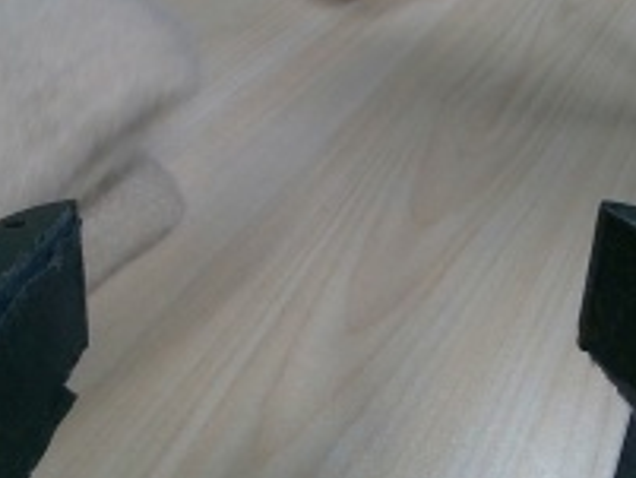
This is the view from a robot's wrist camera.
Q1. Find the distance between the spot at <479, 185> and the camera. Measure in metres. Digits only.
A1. 0.214

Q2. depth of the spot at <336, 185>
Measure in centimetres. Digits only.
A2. 20.0

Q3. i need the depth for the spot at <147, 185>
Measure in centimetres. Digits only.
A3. 17.0

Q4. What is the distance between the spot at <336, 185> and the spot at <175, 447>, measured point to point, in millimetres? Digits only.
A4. 89

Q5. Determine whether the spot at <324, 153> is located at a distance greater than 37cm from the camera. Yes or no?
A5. no

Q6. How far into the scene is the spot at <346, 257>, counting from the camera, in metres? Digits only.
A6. 0.184

